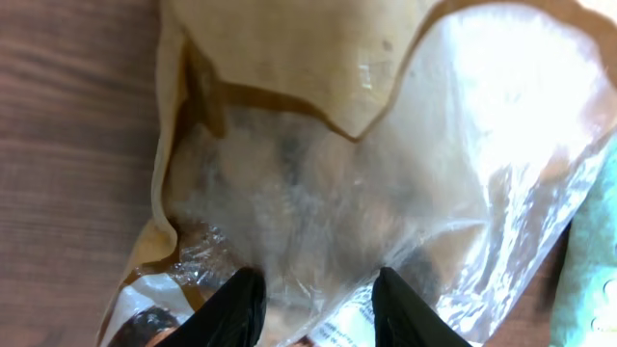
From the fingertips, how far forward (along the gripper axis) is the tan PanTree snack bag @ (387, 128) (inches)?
I'd say 1.2 in.
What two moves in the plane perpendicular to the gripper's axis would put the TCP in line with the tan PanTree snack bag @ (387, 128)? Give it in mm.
It's 27 mm to the right and 40 mm up.
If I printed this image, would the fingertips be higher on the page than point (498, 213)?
No.
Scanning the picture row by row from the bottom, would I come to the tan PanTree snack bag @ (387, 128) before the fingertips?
No.
